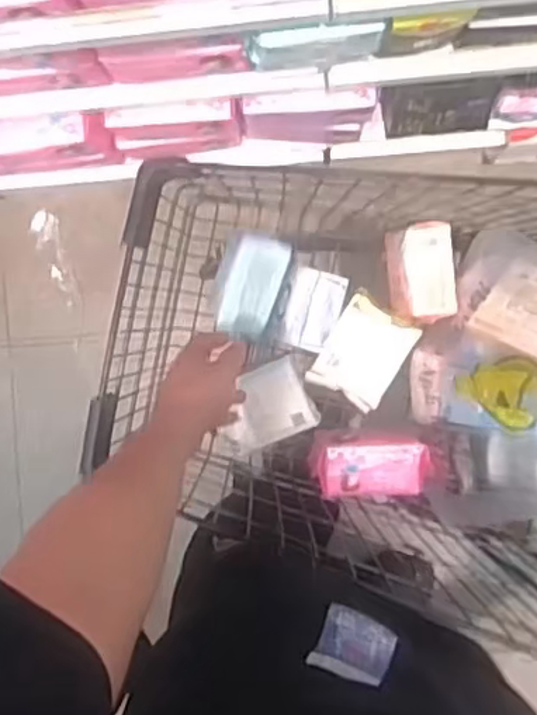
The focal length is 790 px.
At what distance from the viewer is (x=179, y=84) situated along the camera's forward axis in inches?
42.42

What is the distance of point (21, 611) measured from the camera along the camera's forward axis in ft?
1.164

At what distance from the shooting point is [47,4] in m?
0.739

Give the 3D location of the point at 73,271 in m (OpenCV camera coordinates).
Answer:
(-0.399, -0.176, 1.595)

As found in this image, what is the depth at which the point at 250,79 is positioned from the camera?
1.056m

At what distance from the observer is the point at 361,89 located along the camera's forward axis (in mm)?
1109

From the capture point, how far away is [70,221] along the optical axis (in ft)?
5.191

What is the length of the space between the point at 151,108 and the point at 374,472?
607mm

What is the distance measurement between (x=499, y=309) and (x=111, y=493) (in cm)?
52.4

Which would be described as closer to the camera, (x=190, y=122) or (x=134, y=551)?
(x=134, y=551)

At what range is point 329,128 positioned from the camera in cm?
125.1

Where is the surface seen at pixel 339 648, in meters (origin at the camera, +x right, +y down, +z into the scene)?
(0.050, 0.206, 0.574)

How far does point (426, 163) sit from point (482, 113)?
0.627 ft

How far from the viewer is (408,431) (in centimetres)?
97.3

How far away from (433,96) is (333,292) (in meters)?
0.452

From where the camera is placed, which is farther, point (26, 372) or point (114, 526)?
point (26, 372)

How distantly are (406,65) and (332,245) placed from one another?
0.871ft

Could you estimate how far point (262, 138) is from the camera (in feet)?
4.211

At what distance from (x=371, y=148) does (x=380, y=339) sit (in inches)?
20.02

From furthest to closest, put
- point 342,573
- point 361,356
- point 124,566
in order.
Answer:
point 361,356, point 342,573, point 124,566

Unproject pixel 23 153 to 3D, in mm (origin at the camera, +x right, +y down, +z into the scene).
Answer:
(-388, -323, 1222)

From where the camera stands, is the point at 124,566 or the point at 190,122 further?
the point at 190,122

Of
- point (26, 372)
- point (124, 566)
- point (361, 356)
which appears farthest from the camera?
point (26, 372)
